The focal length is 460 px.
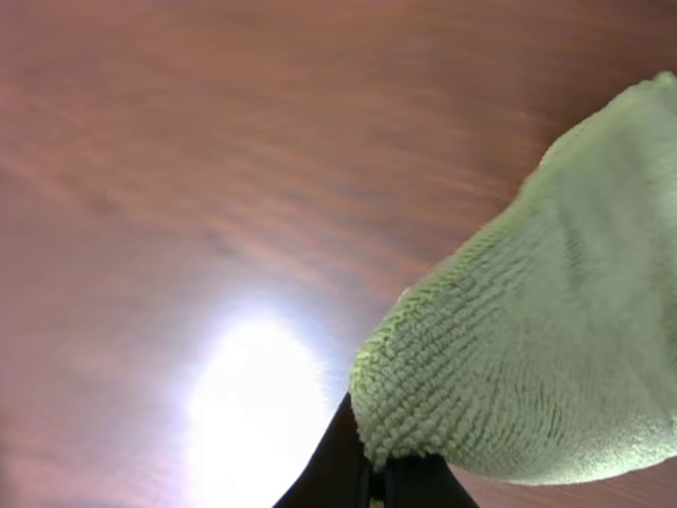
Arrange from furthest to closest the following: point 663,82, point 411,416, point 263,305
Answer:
point 263,305 > point 663,82 > point 411,416

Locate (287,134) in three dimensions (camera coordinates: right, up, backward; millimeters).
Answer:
(-30, 71, -274)

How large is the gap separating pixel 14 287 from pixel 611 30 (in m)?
0.41

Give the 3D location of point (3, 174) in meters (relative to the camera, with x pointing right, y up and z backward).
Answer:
(-0.226, 0.054, -0.326)

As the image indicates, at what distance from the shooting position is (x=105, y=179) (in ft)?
1.01

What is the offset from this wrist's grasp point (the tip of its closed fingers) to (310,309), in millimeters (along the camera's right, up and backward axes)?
(-23, 1, -185)

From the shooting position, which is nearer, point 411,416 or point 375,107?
point 411,416

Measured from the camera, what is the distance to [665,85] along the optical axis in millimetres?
222

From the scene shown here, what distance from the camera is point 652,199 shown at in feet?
0.74

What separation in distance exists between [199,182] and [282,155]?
57 millimetres

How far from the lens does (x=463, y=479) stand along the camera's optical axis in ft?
0.87

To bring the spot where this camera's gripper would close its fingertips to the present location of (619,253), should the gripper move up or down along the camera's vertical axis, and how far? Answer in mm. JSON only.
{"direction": "up", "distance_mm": 35}

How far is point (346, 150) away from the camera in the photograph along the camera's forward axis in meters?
0.27

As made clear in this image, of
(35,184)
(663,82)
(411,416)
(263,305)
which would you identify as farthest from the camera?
(35,184)

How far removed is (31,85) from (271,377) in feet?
0.81

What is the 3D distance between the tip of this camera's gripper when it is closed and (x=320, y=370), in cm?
19.0

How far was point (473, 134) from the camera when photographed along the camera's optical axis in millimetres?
248

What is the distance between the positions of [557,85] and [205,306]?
0.24 m

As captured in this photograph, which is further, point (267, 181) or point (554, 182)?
point (267, 181)

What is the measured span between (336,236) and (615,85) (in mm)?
172

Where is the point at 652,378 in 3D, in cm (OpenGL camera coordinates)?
(15.8, -6.3, -21.7)

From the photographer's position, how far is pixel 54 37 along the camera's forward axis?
1.011 feet

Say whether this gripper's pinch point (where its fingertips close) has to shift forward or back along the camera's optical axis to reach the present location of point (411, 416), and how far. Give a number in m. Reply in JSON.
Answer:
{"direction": "back", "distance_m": 0.019}

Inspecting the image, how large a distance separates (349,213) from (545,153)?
0.11 metres

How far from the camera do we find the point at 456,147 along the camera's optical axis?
0.824ft

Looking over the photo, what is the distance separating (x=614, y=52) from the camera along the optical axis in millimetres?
227

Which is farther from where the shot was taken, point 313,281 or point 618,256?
point 313,281
